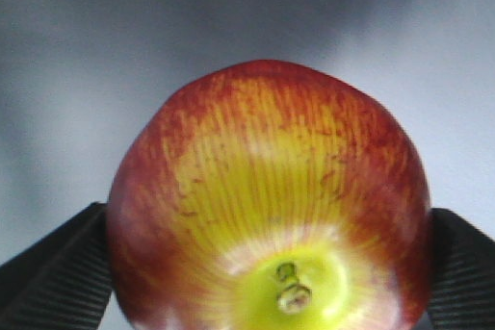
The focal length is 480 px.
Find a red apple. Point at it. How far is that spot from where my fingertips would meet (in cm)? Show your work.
Where the fingertips would meet: at (276, 244), depth ≈ 12.0 cm
Red apple: at (270, 233), depth ≈ 9.2 cm
Forward = object depth − fingertip depth = 9.2 − 12.0 = -2.8 cm
Right of the fingertips ≈ -0.1 cm
Down from the fingertips ≈ -0.9 cm
Distance = √(forward² + right² + down²) = √((-2.8)² + (-0.1)² + (-0.9)²) = 2.9 cm
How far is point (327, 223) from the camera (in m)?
0.094
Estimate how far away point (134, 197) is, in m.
0.096
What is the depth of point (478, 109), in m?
0.235
